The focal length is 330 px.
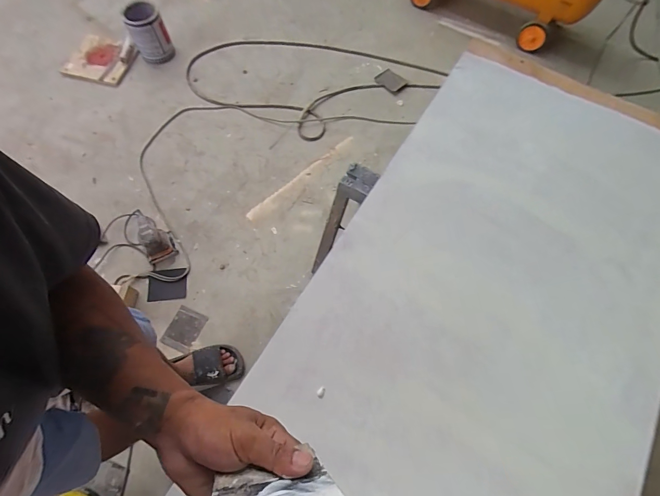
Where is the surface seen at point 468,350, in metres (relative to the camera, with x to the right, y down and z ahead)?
(0.242, 0.179, 0.582)

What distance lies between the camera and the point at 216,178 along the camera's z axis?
1.401m

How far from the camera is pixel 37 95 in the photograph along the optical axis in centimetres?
143.9

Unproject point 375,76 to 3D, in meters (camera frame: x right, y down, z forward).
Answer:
(0.223, -0.848, 1.647)

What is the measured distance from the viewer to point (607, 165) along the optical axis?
0.719 metres

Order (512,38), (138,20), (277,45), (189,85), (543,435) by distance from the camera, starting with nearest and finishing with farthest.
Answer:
(543,435)
(138,20)
(189,85)
(277,45)
(512,38)

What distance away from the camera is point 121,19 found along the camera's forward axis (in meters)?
1.355

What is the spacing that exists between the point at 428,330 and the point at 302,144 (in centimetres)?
113.1

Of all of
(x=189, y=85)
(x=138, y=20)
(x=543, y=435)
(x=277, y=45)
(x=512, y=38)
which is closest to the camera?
(x=543, y=435)

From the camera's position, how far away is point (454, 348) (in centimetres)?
58.3

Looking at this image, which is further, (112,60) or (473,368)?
(112,60)

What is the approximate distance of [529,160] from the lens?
0.730 meters

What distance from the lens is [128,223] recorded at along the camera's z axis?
4.146 ft

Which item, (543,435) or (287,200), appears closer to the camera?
(543,435)

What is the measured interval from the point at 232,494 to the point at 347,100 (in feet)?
5.338

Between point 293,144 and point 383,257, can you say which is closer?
point 383,257

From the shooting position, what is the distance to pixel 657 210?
0.678 meters

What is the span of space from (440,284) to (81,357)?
21.10 inches

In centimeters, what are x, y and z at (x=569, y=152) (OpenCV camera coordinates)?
(52.9, -21.0, 73.3)

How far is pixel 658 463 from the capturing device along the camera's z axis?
1.119m

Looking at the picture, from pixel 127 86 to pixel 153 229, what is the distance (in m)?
0.775

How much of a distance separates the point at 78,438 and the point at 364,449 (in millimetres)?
523

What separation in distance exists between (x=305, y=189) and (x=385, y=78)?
754 mm
